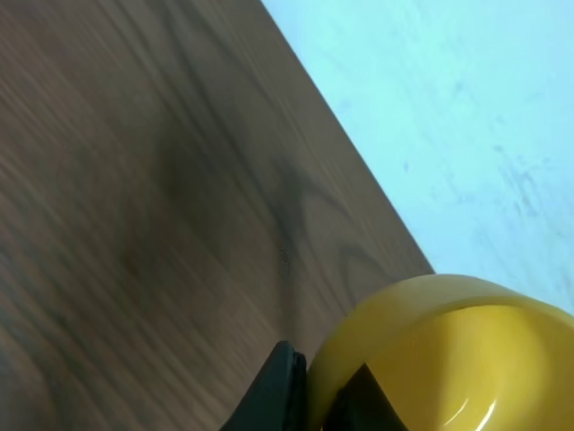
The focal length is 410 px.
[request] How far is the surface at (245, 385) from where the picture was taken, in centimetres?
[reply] 32.1
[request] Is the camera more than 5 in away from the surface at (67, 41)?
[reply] Yes.
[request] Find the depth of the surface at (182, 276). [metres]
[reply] 0.308
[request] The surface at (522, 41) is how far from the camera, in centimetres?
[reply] 29.3
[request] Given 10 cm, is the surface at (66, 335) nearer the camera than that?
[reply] No.
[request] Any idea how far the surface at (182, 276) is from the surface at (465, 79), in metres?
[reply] 0.277
